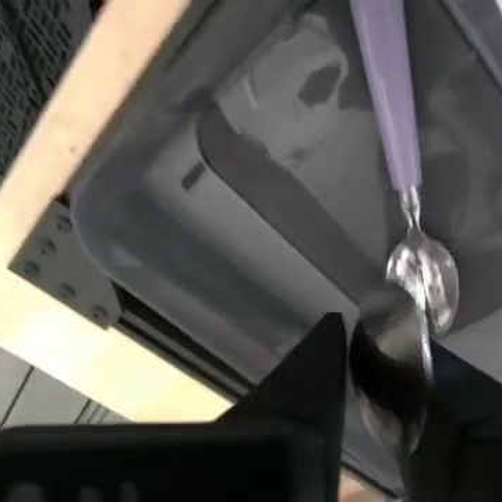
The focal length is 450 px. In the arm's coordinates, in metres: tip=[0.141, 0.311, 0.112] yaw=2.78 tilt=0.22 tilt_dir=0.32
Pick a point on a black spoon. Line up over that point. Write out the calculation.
Black spoon: at (392, 356)
Spot straight below the gripper: (384, 175)
Offset right in the image ≈ 0.007 m
Offset up in the image ≈ 0.011 m (as if seen from straight overhead; perspective puts the point's pixel below the landing spot)
Image right, in the arm's axes = (cos(yaw), sin(yaw)) = (cos(2.78), sin(2.78)) = (-0.935, 0.354)
Image up, in the arm's axes = (-sin(yaw), cos(yaw)) = (-0.354, -0.935)
Move = offset right × image right + offset up × image up = 0.007 × (-0.935, 0.354) + 0.011 × (-0.354, -0.935) = (-0.010, -0.008) m
Target = tip + move = (0.141, 0.311) + (-0.010, -0.008) = (0.131, 0.303) m
Distance to move = √((-0.010)² + (-0.008)²) = 0.013 m
Lined up to begin with (within 0.02 m)? 0.013 < 0.02, so yes
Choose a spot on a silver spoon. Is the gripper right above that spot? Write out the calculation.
Silver spoon: at (424, 271)
Spot straight below the gripper: (384, 175)
Offset right in the image ≈ 0.024 m
Offset up in the image ≈ -0.050 m
Image right, in the arm's axes = (cos(yaw), sin(yaw)) = (cos(2.78), sin(2.78)) = (-0.935, 0.354)
Image up, in the arm's axes = (-sin(yaw), cos(yaw)) = (-0.354, -0.935)
Move = offset right × image right + offset up × image up = 0.024 × (-0.935, 0.354) + (-0.050) × (-0.354, -0.935) = (-0.005, 0.055) m
Target = tip + move = (0.141, 0.311) + (-0.005, 0.055) = (0.136, 0.366) m
Distance to move = √((-0.005)² + 0.055²) = 0.055 m
Lined up (within 0.02 m)? 0.055 ≥ 0.02, so no
